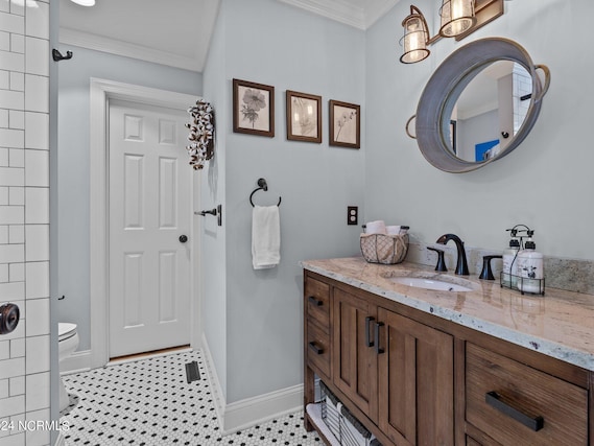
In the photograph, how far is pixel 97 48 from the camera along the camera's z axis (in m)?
2.41

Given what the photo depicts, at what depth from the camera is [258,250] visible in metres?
1.72

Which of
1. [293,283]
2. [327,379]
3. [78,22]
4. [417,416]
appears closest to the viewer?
[417,416]

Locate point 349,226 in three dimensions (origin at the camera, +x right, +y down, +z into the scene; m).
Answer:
(0.34, 0.02, 2.03)

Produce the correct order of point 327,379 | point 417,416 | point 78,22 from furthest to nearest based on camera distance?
1. point 78,22
2. point 327,379
3. point 417,416

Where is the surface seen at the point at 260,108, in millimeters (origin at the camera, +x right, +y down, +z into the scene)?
(-204, -648, 1769)

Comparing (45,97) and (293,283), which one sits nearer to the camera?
(45,97)

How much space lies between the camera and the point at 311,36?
191 cm

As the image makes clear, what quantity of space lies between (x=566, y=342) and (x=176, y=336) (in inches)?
110

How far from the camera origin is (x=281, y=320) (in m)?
1.85

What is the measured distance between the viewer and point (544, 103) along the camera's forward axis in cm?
110

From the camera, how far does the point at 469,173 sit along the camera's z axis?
4.58 feet

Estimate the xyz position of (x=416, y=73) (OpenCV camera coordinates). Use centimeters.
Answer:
(65, -81, 167)

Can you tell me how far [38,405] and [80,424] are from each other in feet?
2.55

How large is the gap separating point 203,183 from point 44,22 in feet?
4.84

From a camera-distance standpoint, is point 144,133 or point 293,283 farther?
point 144,133

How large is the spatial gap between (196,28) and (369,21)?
1.20 meters

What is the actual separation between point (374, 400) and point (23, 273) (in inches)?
53.2

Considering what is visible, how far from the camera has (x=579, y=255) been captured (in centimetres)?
102

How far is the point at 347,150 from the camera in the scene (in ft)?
6.61

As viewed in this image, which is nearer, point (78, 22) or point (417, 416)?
point (417, 416)

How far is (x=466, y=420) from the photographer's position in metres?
0.78

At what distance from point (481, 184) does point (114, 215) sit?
8.43 feet
